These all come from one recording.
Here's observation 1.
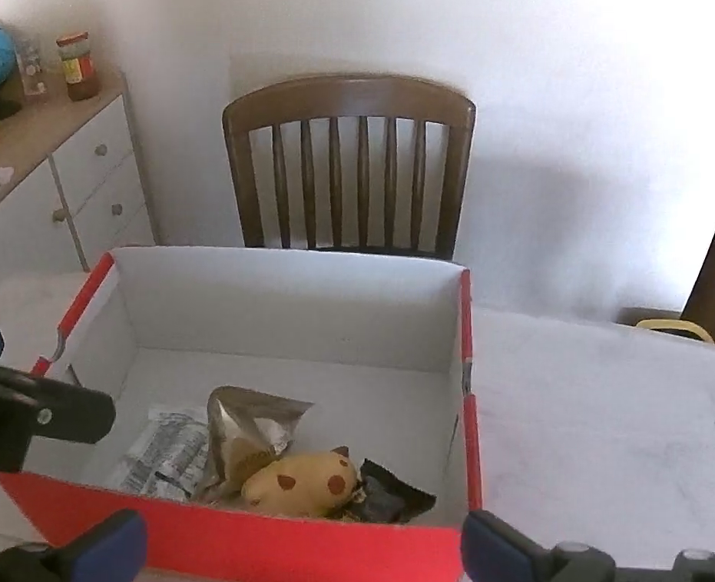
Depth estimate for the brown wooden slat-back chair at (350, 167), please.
It's 1099 mm away.
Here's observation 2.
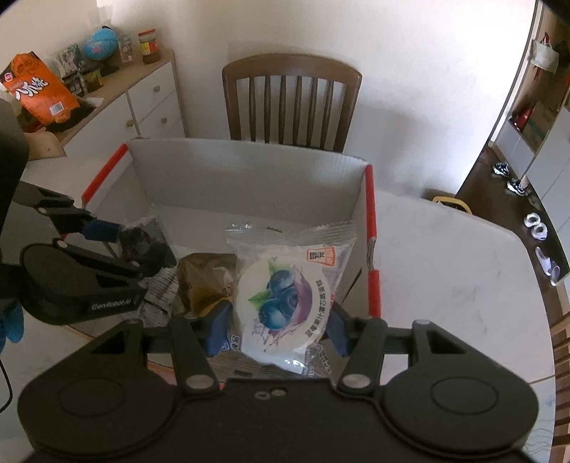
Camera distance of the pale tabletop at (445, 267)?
298 mm, roughly.
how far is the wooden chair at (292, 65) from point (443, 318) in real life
Close to 816 mm.
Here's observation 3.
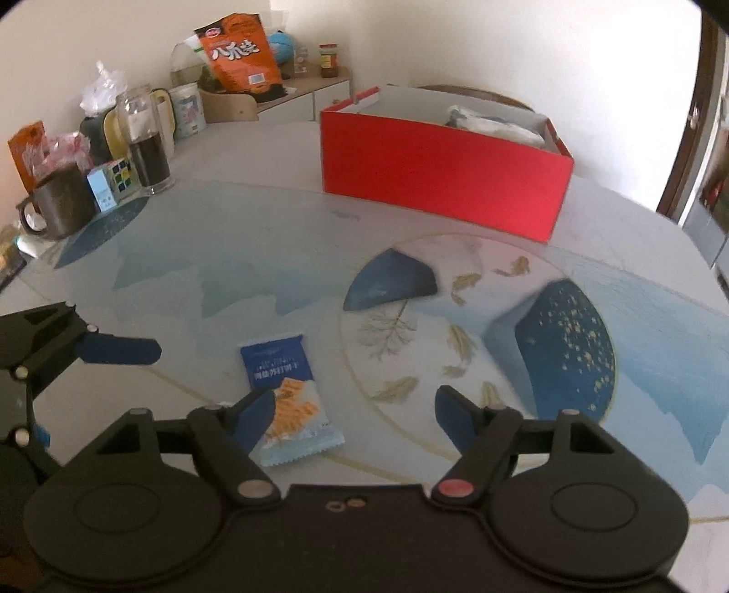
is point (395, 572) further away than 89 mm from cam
No
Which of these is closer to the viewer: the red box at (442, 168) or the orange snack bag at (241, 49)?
Closer: the red box
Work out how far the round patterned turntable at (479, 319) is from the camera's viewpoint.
Roughly 262 mm.
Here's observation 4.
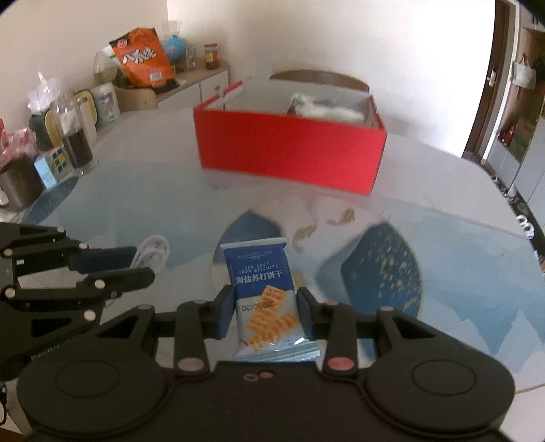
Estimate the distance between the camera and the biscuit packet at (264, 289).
Roughly 141 mm.
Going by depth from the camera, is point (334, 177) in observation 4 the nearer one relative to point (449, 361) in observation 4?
No
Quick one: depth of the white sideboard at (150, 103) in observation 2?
It's roughly 726 mm from the lens.
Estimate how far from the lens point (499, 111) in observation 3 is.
Depth: 413 mm.
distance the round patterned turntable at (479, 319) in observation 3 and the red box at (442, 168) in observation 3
Close to 168 mm.
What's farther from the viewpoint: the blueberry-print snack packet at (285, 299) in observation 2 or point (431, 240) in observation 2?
The more distant is point (431, 240) in observation 2.
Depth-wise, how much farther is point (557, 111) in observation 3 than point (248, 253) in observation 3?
Roughly 547 mm farther from the camera.
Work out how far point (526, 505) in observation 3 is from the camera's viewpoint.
48 mm from the camera.
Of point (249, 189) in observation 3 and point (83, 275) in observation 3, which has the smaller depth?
Point (83, 275) in observation 3.
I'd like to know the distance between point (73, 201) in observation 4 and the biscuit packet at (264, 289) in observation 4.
Roughly 420 mm in a straight line.
